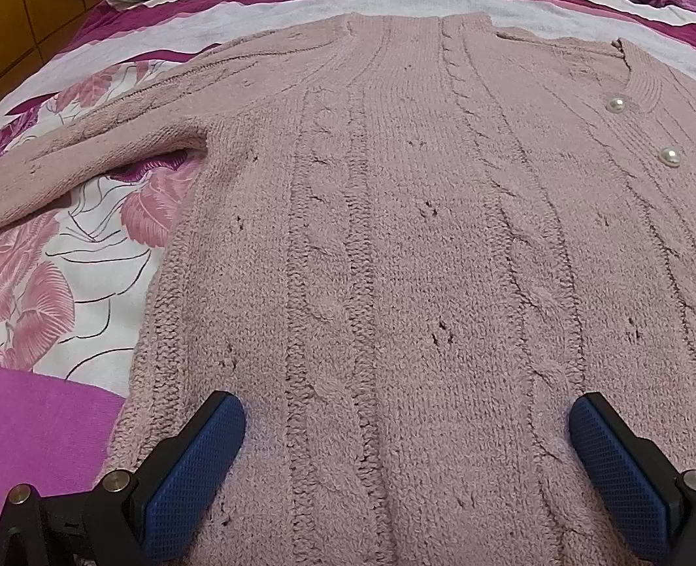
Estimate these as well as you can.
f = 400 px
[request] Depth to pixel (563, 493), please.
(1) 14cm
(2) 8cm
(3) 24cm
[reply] (2)
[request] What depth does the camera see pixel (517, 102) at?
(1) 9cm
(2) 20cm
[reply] (2)
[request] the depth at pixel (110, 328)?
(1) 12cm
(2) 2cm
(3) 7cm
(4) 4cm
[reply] (1)
